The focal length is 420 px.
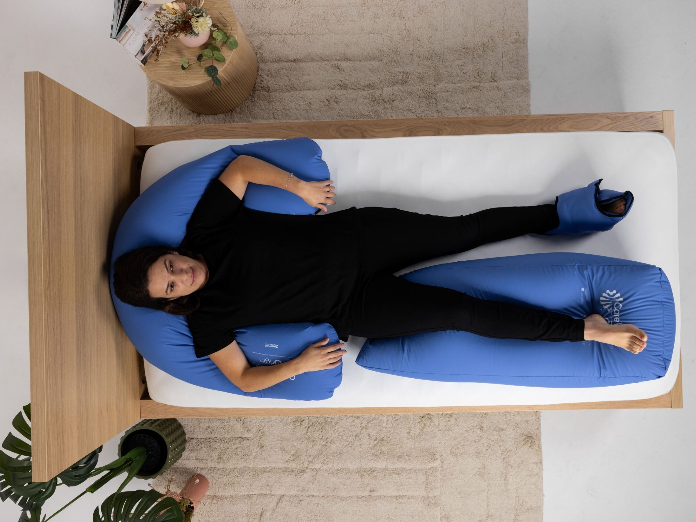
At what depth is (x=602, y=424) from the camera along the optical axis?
6.63 feet

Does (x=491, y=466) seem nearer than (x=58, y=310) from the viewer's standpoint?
No

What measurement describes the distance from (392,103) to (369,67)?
22cm

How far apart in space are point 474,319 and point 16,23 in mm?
2730

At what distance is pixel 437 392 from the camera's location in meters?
1.61

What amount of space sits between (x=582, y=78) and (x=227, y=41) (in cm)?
167

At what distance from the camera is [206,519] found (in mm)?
2090

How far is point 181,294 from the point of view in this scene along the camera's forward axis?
135 cm

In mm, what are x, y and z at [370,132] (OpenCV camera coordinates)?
(91, -526, 1740)

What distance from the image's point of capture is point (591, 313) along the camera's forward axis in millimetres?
1483

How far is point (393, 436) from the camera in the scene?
6.72ft

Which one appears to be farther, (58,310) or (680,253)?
(680,253)

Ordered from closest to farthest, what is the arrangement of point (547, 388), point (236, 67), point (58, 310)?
1. point (58, 310)
2. point (547, 388)
3. point (236, 67)

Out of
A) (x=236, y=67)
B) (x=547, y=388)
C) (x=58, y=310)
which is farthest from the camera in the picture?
(x=236, y=67)

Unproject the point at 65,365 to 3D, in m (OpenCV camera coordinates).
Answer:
(-0.88, 0.33, 1.34)

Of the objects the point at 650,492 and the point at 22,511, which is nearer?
the point at 22,511

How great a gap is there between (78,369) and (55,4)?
2018 mm

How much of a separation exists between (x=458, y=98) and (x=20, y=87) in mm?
2273

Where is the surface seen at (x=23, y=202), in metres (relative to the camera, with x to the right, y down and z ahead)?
(-1.66, -0.30, 2.20)

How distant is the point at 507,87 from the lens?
2.07 metres

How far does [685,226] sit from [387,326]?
1633 millimetres

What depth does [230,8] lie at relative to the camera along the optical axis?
5.82 ft

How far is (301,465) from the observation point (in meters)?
2.07
